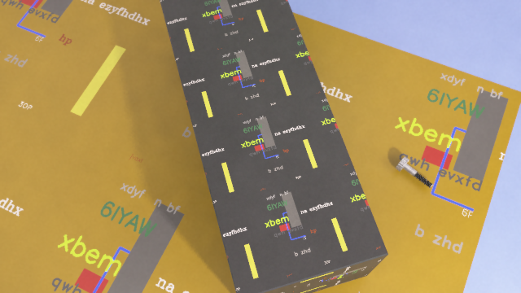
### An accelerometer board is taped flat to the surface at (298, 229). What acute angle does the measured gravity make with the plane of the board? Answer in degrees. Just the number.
90

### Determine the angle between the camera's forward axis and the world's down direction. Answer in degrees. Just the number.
24

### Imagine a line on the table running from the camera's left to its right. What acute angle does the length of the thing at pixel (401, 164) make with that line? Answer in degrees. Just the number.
43

